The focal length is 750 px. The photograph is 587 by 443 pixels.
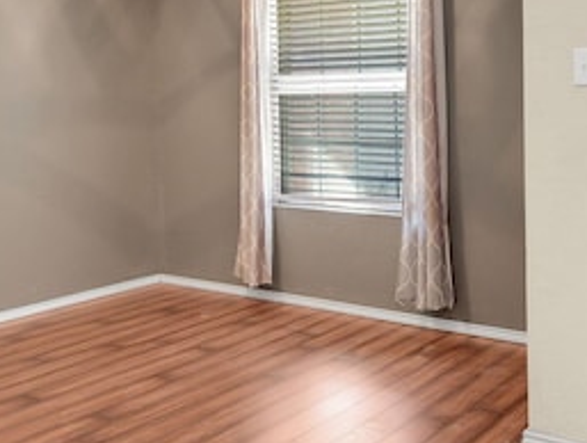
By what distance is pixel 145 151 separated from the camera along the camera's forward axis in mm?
5473

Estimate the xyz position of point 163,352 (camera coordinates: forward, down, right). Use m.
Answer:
(4.13, 0.63, -0.61)

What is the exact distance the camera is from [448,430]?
9.72ft

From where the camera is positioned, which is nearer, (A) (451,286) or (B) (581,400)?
(B) (581,400)

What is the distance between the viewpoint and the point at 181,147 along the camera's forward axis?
5.39 m

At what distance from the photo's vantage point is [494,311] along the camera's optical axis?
398 centimetres

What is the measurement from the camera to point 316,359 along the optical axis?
3870 millimetres

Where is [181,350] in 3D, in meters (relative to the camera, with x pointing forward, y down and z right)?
(4.15, 0.62, -0.52)

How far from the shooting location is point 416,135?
3.98m

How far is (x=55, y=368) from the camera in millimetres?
4015

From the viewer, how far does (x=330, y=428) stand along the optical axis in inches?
121

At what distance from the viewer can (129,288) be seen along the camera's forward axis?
17.9 ft

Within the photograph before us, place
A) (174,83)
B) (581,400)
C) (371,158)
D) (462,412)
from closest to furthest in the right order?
(581,400) < (462,412) < (371,158) < (174,83)

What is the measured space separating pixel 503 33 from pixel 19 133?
2908 mm

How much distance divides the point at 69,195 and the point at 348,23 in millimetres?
2037

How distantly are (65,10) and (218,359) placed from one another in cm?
245

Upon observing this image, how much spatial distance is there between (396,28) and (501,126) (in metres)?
0.88

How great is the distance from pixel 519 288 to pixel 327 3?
2.05m

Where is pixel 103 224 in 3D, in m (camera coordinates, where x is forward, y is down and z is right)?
(5.27, -0.01, -1.17)

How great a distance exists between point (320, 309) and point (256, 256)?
1.68 feet

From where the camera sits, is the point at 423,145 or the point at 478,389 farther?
the point at 423,145

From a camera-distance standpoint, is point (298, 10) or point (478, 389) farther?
point (298, 10)

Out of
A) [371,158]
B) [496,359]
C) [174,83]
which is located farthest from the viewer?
[174,83]
